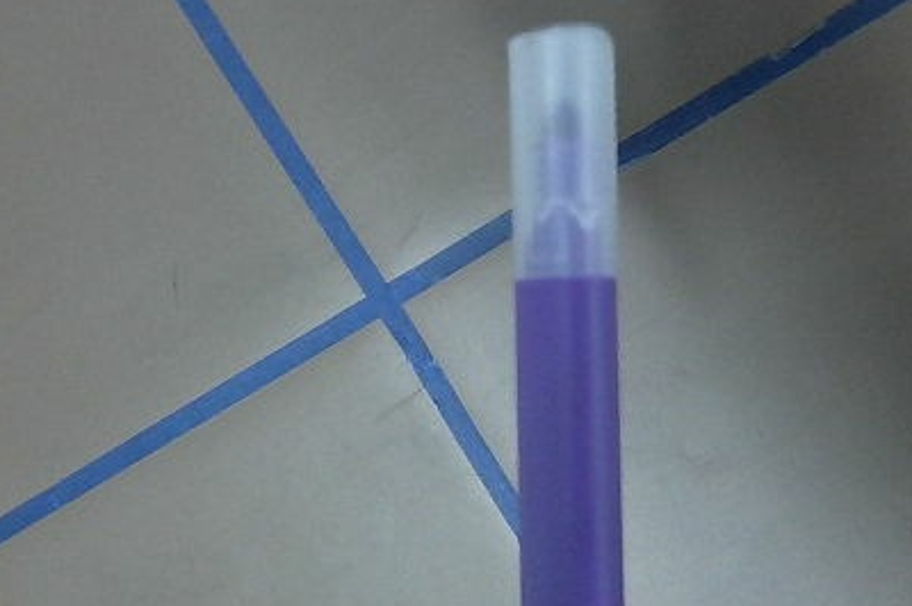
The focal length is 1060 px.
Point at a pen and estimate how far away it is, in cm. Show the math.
Position in the image: (564, 115)
Opposite edges: (518, 447), (618, 444)
Size in pixels = √((618 - 518)² + (447 - 444)²) = 100 px
True size ≈ 1.5 cm
Distance = focal length · true size / size in pixels = 1060 · 1.5 / 100 = 15.9 cm
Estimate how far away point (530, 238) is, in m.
0.157
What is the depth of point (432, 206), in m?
0.417
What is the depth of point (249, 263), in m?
0.430
